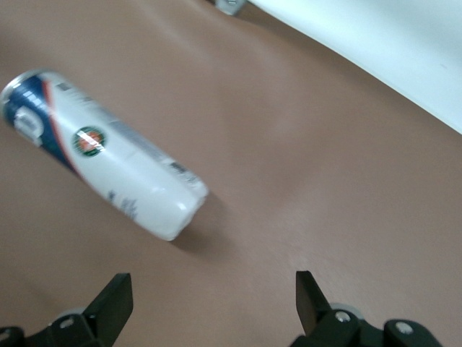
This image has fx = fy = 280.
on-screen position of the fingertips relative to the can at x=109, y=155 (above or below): below
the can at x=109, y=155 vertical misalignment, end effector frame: 7 centimetres up
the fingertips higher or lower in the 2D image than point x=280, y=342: higher
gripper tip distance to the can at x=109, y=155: 15 centimetres
